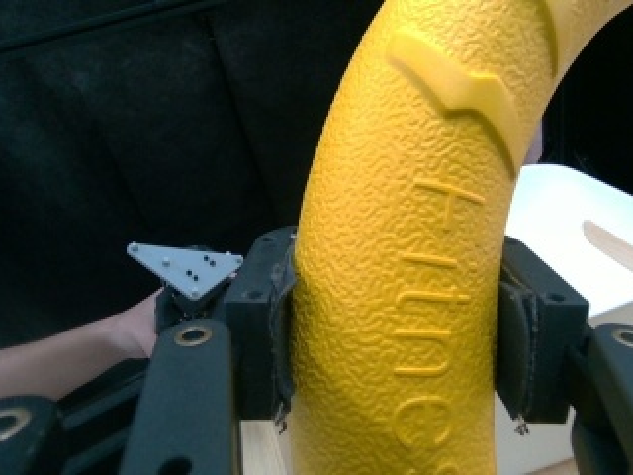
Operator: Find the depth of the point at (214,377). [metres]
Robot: The range from the camera to the point at (214,377) is 0.06 m.
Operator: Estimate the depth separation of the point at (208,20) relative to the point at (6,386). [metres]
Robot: The depth offset of the point at (208,20) relative to the point at (6,386) is 0.66 m.
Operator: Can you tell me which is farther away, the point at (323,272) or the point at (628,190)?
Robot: Of the point at (323,272) and the point at (628,190), the one with the larger depth is the point at (628,190).
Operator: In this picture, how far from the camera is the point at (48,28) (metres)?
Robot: Along the camera's viewing axis, the point at (48,28) is 1.03 m out.
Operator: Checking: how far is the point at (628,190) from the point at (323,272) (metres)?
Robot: The distance from the point at (628,190) to the point at (323,272) is 1.63 m.
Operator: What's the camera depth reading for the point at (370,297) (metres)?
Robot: The range from the camera to the point at (370,297) is 0.07 m.
